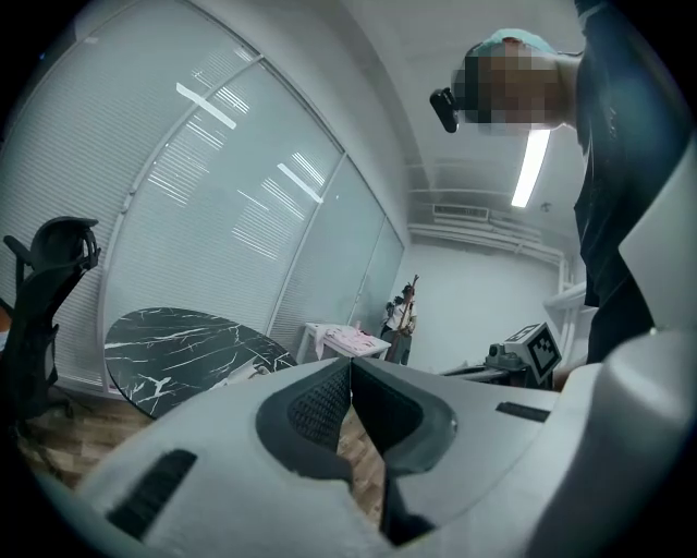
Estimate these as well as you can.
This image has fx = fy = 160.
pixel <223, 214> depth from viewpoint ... 0.76 m
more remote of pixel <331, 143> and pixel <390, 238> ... Pixel <390, 238>
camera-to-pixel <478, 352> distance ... 2.05 m
